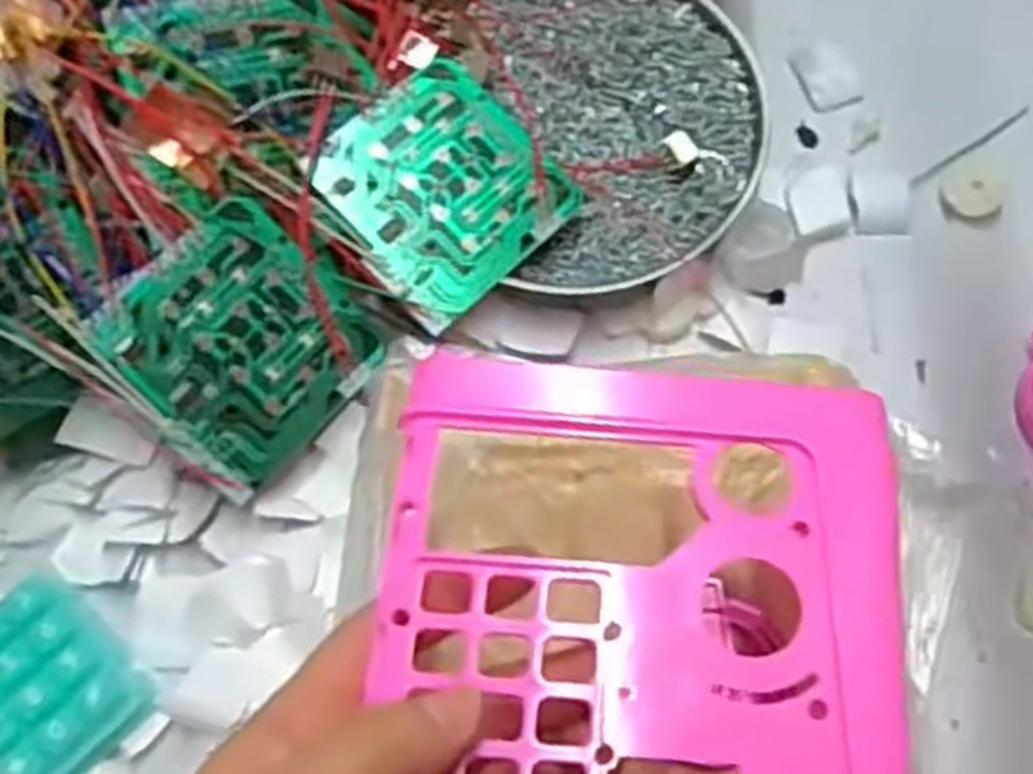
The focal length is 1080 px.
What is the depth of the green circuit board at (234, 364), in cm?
34.9
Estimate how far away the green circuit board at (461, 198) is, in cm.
36.7
